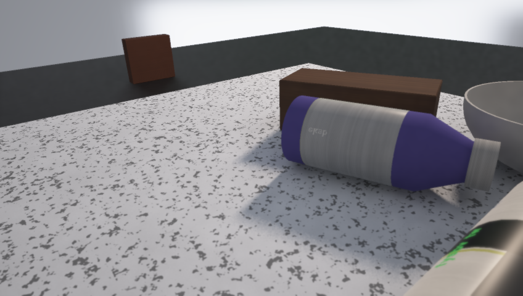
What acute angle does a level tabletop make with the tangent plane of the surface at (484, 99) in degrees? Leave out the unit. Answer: 75
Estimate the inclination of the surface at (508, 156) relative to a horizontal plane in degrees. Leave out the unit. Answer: 52
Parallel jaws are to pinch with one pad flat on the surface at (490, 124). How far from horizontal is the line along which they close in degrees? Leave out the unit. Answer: 6
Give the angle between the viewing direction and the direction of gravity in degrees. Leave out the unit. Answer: 65
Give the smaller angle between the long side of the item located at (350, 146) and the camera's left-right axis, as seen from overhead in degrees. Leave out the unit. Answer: 32
